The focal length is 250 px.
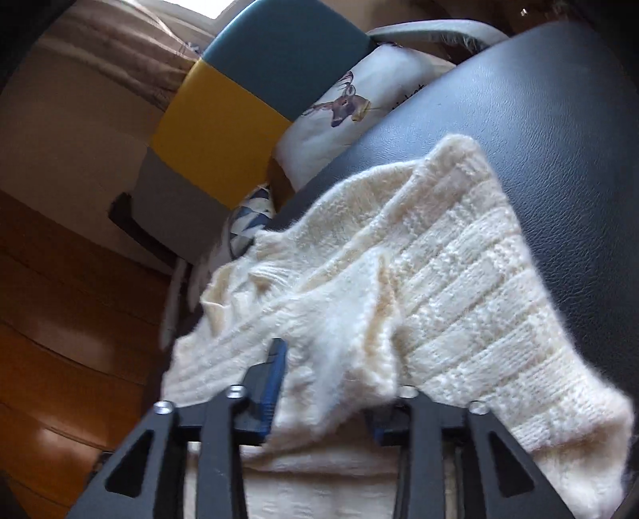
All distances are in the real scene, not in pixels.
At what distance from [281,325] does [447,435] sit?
11.4 centimetres

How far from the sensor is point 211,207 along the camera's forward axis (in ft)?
2.744

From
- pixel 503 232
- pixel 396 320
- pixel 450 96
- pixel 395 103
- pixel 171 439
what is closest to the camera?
pixel 171 439

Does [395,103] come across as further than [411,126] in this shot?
Yes

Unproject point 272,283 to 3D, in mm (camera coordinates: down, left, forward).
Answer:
(4, 39, 204)

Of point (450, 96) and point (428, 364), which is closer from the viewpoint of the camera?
point (428, 364)

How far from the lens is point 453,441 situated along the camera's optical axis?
2.43 inches

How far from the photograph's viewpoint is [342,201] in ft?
0.525

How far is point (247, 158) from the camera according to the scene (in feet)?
2.334

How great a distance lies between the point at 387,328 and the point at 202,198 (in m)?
0.901

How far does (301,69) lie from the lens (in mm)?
512

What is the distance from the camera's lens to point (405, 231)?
119mm

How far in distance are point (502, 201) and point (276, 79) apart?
2.420ft

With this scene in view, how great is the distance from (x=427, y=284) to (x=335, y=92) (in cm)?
57.9

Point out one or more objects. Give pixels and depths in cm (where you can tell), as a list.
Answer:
- sweater (459, 279): 9.2 cm
- wooden floor (60, 319)
- black leather (559, 119)

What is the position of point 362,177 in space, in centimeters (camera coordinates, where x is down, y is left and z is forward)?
(-6.7, -2.9, 15.0)

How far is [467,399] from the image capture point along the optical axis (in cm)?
7.3

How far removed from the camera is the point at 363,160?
20.8 centimetres
